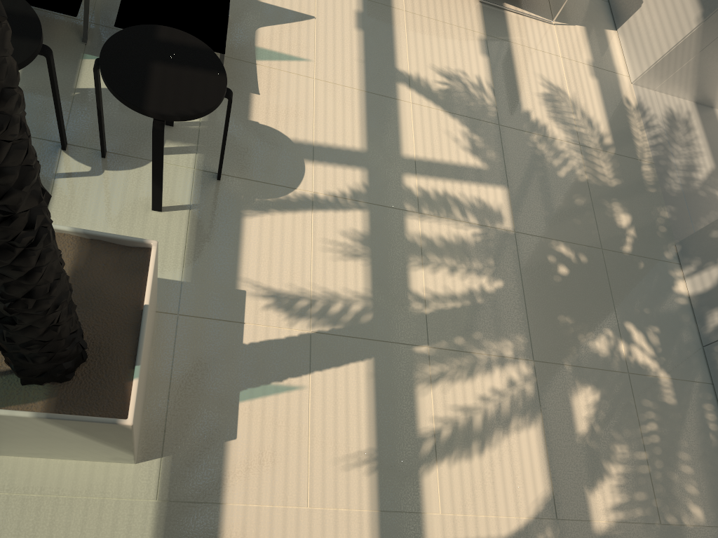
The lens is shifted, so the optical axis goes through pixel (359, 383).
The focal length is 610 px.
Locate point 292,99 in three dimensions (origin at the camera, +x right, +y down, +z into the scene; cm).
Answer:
(-51, -216, 467)

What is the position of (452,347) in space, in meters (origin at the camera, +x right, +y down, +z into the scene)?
(0.65, -0.24, 4.22)

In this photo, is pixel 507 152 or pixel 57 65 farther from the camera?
pixel 507 152

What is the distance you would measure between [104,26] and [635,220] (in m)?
4.50

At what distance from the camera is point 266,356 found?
3765mm

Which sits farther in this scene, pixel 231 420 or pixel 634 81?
pixel 634 81

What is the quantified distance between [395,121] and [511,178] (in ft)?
3.50

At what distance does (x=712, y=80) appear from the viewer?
6.15 meters

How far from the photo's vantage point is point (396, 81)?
5111 mm

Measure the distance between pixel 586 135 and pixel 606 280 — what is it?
1.59 m

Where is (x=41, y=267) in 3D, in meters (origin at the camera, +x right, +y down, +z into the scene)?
(-1.05, -0.38, 2.01)

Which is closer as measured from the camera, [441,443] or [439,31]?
[441,443]

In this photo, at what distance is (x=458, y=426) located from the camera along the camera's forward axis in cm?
398

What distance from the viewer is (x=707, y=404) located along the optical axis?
4744 mm

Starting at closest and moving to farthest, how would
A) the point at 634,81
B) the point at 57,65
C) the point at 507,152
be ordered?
the point at 57,65 → the point at 507,152 → the point at 634,81

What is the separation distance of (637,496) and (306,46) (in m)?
4.28

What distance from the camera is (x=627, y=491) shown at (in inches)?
165

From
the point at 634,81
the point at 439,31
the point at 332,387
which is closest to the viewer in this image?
the point at 332,387

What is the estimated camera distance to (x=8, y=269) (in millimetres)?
1924

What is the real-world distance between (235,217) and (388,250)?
1.09 meters

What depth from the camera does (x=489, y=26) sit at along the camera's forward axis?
5.81m

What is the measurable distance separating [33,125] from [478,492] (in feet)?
12.0

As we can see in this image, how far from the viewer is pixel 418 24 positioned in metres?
5.50
